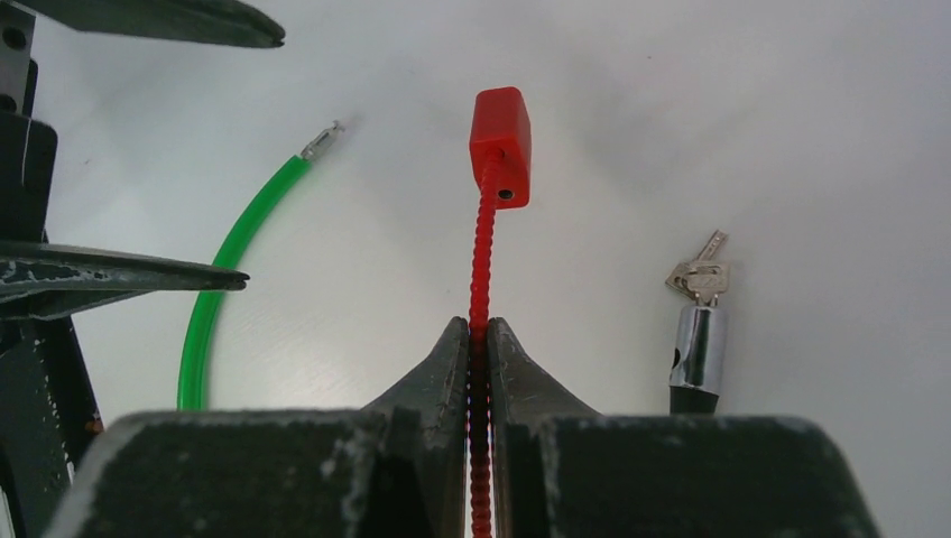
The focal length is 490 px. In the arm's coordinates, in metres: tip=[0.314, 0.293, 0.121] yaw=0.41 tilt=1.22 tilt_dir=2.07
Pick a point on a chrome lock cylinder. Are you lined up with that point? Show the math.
Chrome lock cylinder: at (696, 345)
Where the gripper would land if lowered straight down: (527, 370)
Error right in the image ≈ 0.082 m
Error up in the image ≈ 0.007 m
Image right, in the arm's axes = (cos(yaw), sin(yaw)) = (cos(0.41), sin(0.41)) = (0.917, 0.399)
Image up, in the arm's axes = (-sin(yaw), cos(yaw)) = (-0.399, 0.917)
Move = error right × image right + error up × image up = 0.082 × (0.917, 0.399) + 0.007 × (-0.399, 0.917) = (0.072, 0.039) m
Goal = tip + move = (0.314, 0.293) + (0.072, 0.039) = (0.386, 0.332) m
Length of the move = √(0.072² + 0.039²) = 0.082 m
Lined up (within 0.02 m)? 0.082 ≥ 0.02, so no
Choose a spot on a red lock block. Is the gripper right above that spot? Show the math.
Red lock block: at (500, 129)
Where the gripper would land if lowered straight down: (527, 370)
Error right in the image ≈ 0.009 m, after correcting for the viewing angle (in raw pixels, the point is left of the landing spot)
Error up in the image ≈ 0.067 m
Image right, in the arm's axes = (cos(yaw), sin(yaw)) = (cos(0.41), sin(0.41)) = (0.917, 0.399)
Image up, in the arm's axes = (-sin(yaw), cos(yaw)) = (-0.399, 0.917)
Move = error right × image right + error up × image up = 0.009 × (0.917, 0.399) + 0.067 × (-0.399, 0.917) = (-0.018, 0.065) m
Goal = tip + move = (0.314, 0.293) + (-0.018, 0.065) = (0.296, 0.358) m
Length of the move = √((-0.018)² + 0.065²) = 0.067 m
Lined up (within 0.02 m)? 0.067 ≥ 0.02, so no
